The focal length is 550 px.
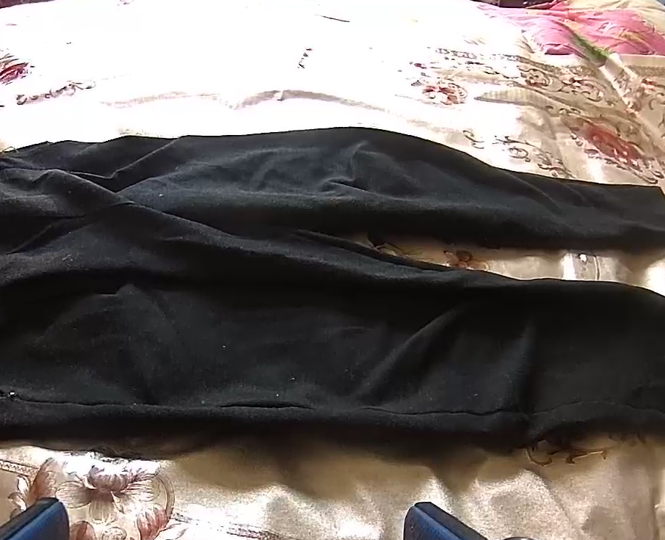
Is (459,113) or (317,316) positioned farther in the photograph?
(459,113)

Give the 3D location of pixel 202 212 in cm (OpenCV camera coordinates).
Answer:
(-10.7, -5.0, 45.0)

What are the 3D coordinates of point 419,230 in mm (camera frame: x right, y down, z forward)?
(79, -37, 491)

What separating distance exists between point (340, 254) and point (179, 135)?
27.6 cm

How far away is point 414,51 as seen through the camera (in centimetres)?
86.8

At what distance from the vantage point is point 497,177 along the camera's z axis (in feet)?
1.869

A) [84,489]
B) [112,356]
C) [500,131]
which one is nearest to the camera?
[84,489]

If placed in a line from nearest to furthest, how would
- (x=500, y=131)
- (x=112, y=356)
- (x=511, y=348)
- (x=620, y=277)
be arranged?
(x=112, y=356) → (x=511, y=348) → (x=620, y=277) → (x=500, y=131)

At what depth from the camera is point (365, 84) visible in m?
0.740

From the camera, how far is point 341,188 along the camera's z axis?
1.638 ft

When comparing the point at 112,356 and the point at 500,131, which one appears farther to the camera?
the point at 500,131

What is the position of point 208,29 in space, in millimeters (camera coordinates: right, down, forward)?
(-202, -445, 909)

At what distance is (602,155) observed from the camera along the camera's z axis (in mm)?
688

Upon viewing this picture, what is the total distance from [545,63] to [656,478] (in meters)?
0.750

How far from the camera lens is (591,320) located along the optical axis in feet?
1.393

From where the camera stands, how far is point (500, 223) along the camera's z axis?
503 millimetres

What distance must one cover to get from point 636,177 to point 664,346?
13.12 inches

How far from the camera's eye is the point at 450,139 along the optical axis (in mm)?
656

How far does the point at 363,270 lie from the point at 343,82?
411mm

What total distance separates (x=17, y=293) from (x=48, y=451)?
149mm

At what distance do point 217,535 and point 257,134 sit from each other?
17.24 inches

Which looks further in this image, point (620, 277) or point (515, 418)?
point (620, 277)

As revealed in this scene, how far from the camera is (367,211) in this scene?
47.7 centimetres
